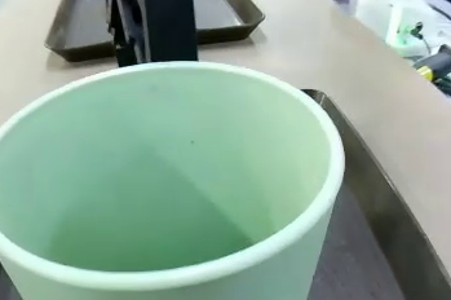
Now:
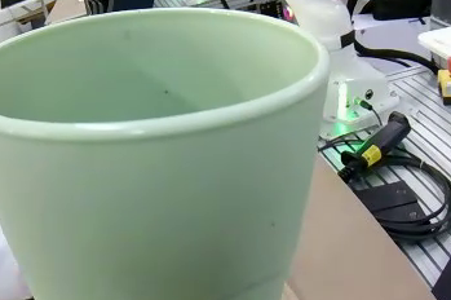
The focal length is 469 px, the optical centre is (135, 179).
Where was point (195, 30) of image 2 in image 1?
moved
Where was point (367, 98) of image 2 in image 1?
[418, 29]
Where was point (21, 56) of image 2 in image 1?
moved
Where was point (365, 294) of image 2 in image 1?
out of view
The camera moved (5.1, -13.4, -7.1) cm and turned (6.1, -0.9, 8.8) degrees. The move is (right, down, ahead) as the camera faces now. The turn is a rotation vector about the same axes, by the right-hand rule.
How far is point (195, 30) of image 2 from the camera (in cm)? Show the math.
In image 1: it moved, so can't triangulate
Depth ≈ 11.7 cm
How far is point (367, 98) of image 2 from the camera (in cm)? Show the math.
In image 1: (418, 29)
Lens distortion: too large to triangulate
Depth ≈ 89.7 cm
